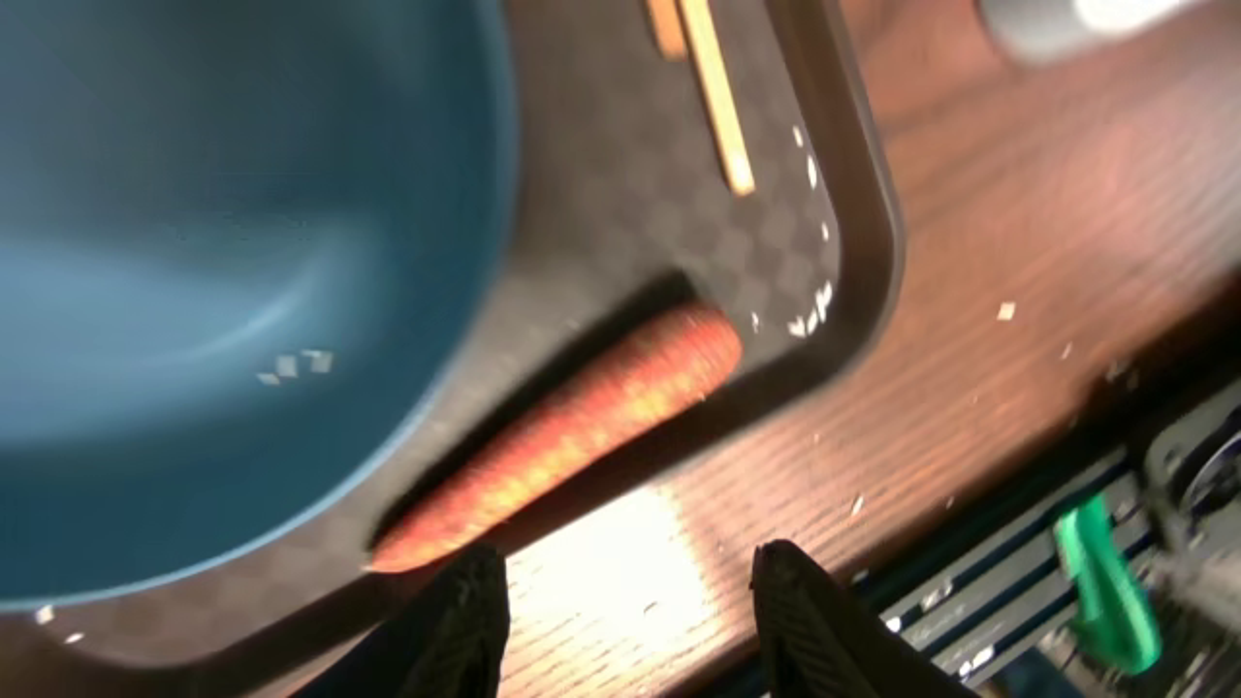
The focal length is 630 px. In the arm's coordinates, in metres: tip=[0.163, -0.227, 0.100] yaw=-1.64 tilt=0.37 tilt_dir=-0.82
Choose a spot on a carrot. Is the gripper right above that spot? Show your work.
Carrot: pixel (673, 359)
Spot straight below the gripper: (539, 405)
Gap right in the image ~ 0.037 m
Gap up in the image ~ 0.015 m
Image right, in the arm's axes = (cos(yaw), sin(yaw)) = (cos(-1.64), sin(-1.64)) = (-0.069, -0.998)
Image up, in the arm's axes = (-sin(yaw), cos(yaw)) = (0.998, -0.069)
Move = gap right * image right + gap up * image up = 0.037 * (-0.069, -0.998) + 0.015 * (0.998, -0.069) = (0.012, -0.038) m
New position = tip + move = (0.163, -0.227) + (0.012, -0.038) = (0.175, -0.265) m
Distance to move = sqrt(0.012**2 + (-0.038)**2) = 0.040 m
Lined up (within 0.02 m)? 0.040 >= 0.02, so no
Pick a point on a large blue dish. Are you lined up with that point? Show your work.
Large blue dish: pixel (260, 144)
Spot straight below the gripper: (539, 405)
Gap right in the image ~ -0.071 m
Gap up in the image ~ 0.072 m
Image right, in the arm's axes = (cos(yaw), sin(yaw)) = (cos(-1.64), sin(-1.64)) = (-0.069, -0.998)
Image up, in the arm's axes = (-sin(yaw), cos(yaw)) = (0.998, -0.069)
Move = gap right * image right + gap up * image up = -0.071 * (-0.069, -0.998) + 0.072 * (0.998, -0.069) = (0.077, 0.066) m
New position = tip + move = (0.163, -0.227) + (0.077, 0.066) = (0.240, -0.161) m
Distance to move = sqrt(0.077**2 + 0.066**2) = 0.101 m
Lined up (within 0.02 m)? 0.101 >= 0.02, so no
